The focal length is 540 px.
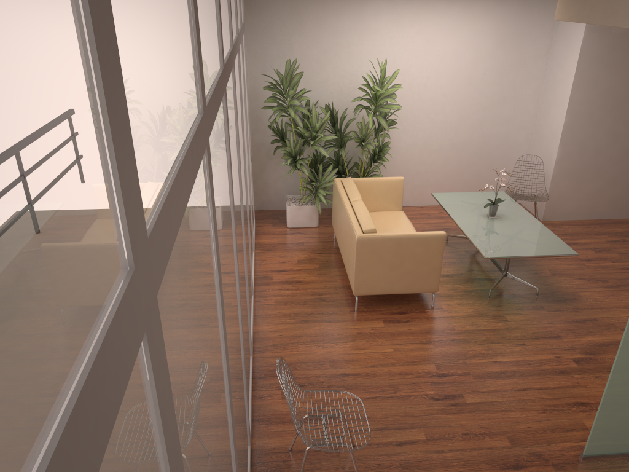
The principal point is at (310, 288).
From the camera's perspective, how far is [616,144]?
277 inches

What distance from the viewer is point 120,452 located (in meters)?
0.65

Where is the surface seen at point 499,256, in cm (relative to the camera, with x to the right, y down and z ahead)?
(181, -31, 521)

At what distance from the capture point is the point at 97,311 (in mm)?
583

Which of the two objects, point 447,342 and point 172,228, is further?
point 447,342

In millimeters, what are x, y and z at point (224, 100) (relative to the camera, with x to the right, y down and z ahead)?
(-407, -890, 2566)

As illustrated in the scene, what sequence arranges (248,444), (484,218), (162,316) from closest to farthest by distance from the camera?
(162,316)
(248,444)
(484,218)

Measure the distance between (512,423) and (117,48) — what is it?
13.1 feet

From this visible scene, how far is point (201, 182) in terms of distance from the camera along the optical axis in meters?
1.56

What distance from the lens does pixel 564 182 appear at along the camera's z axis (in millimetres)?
7242

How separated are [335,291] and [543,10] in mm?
4577

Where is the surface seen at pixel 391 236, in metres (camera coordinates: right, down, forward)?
(0.76, -0.48, 5.07)

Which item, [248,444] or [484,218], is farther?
[484,218]

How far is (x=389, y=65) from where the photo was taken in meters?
7.02

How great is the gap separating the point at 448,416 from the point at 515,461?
0.57 m

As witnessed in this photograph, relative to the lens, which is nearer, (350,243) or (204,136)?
(204,136)

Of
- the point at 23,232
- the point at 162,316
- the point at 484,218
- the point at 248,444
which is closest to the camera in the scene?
the point at 23,232

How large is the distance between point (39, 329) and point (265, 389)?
13.1 ft

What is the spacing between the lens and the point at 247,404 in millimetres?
3530

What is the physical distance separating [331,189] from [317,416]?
15.9ft

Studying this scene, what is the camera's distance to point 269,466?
144 inches

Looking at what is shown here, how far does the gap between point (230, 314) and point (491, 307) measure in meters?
3.75

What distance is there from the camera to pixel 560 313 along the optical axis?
211 inches
